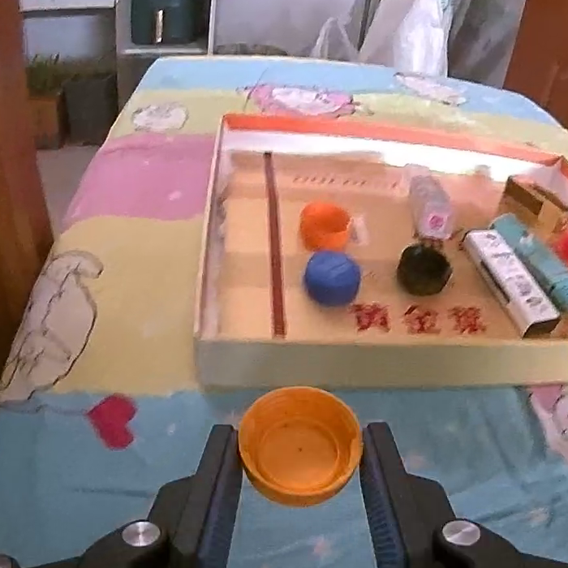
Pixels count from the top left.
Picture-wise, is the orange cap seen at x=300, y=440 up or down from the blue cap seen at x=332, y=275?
Down
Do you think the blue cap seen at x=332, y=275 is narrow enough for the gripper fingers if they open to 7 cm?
Yes
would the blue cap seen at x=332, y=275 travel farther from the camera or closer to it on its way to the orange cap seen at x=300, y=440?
Closer
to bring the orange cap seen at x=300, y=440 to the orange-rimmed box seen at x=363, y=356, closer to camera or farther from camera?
Farther
